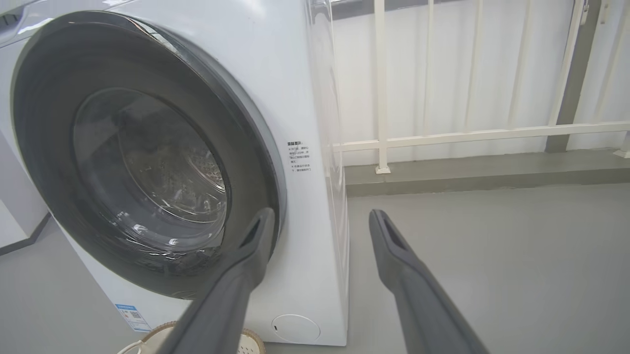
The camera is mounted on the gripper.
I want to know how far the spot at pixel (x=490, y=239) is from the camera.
about 83.5 cm

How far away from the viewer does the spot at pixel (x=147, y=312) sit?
about 60.3 cm

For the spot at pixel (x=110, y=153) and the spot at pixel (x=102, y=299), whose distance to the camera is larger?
the spot at pixel (x=102, y=299)

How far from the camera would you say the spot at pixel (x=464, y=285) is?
about 68.0 cm

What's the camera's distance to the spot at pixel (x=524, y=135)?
about 113.2 cm

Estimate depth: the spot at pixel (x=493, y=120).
about 115.1 cm

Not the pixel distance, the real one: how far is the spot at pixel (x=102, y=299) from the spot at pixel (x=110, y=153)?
about 67.5 cm

